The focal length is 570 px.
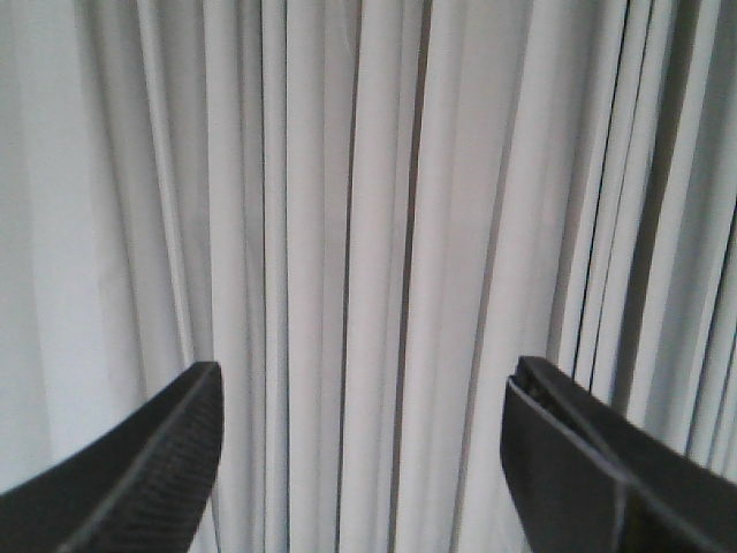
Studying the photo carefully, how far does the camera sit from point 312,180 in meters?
0.93

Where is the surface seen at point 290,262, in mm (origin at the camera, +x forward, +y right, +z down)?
(968, -137, 6)

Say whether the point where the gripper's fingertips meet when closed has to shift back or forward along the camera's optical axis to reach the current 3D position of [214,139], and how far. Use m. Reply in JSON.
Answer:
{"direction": "forward", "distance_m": 0.776}

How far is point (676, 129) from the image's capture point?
0.88 meters

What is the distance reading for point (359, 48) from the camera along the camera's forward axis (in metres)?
0.89

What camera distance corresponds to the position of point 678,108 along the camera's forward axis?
2.892 ft

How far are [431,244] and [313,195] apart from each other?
21.3 centimetres

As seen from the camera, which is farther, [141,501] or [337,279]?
[337,279]

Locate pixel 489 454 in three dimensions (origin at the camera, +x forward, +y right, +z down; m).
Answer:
(1.117, 0.230, 0.381)

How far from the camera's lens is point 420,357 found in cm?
104.0

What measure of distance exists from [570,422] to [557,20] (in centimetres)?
88.0

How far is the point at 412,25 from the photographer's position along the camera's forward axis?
889mm

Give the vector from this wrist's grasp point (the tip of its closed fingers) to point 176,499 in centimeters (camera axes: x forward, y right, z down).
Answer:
(-3.3, -3.0, 0.6)

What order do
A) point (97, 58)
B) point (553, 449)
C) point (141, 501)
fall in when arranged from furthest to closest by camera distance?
1. point (97, 58)
2. point (553, 449)
3. point (141, 501)

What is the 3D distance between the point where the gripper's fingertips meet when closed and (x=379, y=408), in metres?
1.02

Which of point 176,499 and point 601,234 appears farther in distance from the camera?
point 601,234

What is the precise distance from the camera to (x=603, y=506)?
0.255ft

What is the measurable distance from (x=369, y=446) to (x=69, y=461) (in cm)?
110.3

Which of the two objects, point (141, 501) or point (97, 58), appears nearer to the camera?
point (141, 501)

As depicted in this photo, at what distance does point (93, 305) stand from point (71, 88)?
1.089ft

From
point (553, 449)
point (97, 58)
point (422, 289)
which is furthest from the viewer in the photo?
point (422, 289)

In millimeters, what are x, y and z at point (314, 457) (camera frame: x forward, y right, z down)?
(1112, -110, 387)

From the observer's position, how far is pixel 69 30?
807 millimetres

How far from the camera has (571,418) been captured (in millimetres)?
92

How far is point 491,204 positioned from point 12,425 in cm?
87.2

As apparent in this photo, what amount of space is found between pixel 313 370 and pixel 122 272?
0.37 meters

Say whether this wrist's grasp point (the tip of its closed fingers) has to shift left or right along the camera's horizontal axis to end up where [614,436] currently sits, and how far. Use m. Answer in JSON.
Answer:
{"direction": "right", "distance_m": 0.037}
